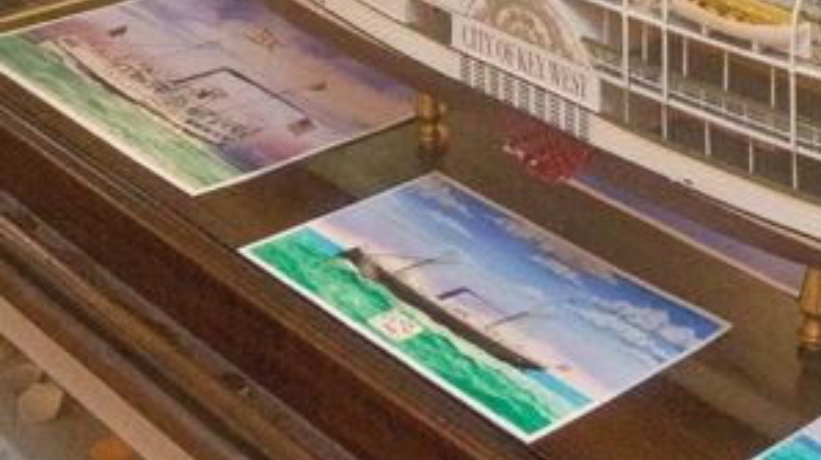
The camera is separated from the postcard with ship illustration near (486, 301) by two hundred fifty-three centimetres.
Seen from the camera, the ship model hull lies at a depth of two hundred thirty centimetres.
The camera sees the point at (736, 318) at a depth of two hundred forty-four centimetres.
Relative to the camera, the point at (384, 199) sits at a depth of two hundred seventy centimetres.
